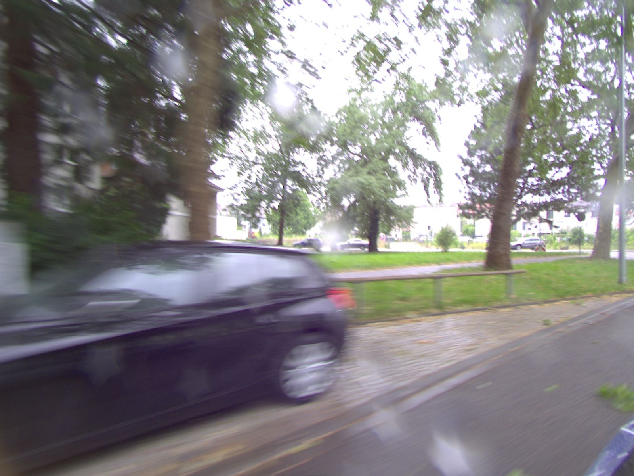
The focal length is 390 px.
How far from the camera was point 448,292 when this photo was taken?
9080mm

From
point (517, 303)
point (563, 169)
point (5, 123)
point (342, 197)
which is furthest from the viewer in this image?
point (342, 197)

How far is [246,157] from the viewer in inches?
1575

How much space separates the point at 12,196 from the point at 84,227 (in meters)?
2.55

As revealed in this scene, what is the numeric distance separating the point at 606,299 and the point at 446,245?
23452 millimetres

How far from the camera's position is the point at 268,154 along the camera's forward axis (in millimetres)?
38305

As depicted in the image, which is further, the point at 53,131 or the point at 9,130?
the point at 53,131

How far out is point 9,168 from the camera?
1070 cm

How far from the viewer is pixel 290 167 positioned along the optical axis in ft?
118

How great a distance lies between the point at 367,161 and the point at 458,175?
9.28 m

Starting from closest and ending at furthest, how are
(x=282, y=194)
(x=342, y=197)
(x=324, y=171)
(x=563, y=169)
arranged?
(x=563, y=169) < (x=342, y=197) < (x=324, y=171) < (x=282, y=194)

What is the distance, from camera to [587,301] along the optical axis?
28.8ft

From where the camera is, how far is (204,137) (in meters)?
6.22

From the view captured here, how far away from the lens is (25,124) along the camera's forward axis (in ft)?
35.6

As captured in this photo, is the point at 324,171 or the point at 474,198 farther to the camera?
the point at 324,171

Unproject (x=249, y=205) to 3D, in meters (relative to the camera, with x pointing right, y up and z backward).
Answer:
(-6.22, 2.91, -36.27)

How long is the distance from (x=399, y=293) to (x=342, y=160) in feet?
80.2

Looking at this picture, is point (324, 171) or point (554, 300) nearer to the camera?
point (554, 300)

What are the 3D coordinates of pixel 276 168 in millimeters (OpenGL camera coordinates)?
(-3745, 6191, -36384)

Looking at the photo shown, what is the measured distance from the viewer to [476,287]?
9517mm

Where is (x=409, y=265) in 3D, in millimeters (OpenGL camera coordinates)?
(3858, -1104, -16300)

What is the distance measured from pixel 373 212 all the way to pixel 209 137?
30.0m

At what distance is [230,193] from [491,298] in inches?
1414
